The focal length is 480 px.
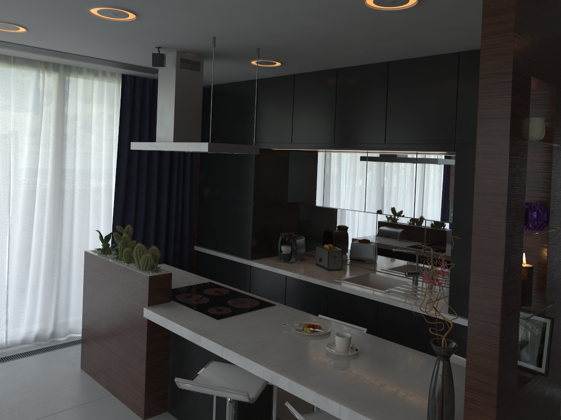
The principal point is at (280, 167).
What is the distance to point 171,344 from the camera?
10.8ft

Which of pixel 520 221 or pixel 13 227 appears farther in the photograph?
pixel 13 227

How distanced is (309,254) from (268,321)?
2.16 metres

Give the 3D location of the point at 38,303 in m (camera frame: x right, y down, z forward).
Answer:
(-2.20, 1.24, 4.40)

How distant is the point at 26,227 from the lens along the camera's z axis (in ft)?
14.0

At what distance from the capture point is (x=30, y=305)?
14.3ft

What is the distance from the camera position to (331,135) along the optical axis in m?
4.07

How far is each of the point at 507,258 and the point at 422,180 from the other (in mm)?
2432

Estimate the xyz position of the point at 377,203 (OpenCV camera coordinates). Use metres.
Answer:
(0.86, 0.33, 4.30)

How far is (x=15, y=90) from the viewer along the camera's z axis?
4202 millimetres

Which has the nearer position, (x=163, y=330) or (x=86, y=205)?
(x=163, y=330)

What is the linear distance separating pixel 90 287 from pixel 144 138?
1.72 metres

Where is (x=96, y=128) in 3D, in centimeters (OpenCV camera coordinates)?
(-180, -37, 473)

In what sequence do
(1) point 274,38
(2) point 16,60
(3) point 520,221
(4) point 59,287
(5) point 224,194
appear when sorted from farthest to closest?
(5) point 224,194 > (4) point 59,287 > (2) point 16,60 > (1) point 274,38 > (3) point 520,221

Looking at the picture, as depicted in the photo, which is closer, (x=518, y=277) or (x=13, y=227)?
(x=518, y=277)

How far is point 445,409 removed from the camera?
3439 millimetres

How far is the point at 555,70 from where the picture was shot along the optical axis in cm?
187

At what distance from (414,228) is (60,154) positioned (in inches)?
129

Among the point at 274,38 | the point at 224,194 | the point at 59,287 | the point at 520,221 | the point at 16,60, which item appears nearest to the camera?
the point at 520,221

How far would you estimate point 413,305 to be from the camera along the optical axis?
11.4 ft

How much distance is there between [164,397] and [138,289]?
0.77m

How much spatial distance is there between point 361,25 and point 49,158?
3.15m

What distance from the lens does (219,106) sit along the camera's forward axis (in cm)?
517
